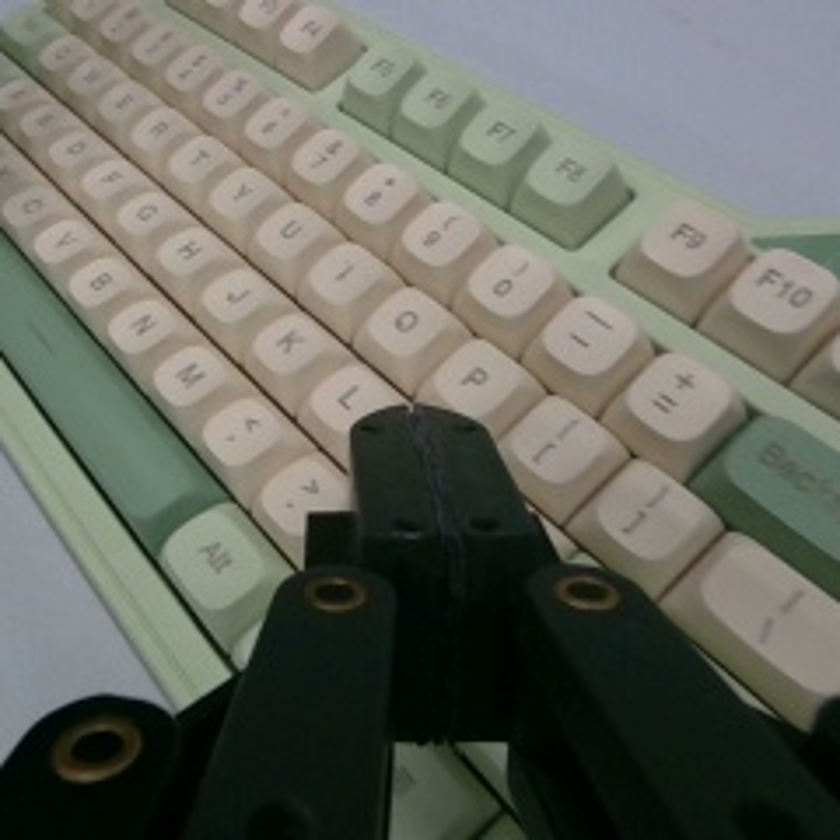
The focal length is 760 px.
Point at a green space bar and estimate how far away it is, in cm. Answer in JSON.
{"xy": [159, 484], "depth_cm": 14.3}
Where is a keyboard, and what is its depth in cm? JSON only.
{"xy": [246, 232], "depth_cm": 17.3}
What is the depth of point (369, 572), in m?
0.072
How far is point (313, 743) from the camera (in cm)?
5.1
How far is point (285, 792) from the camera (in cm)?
4.7
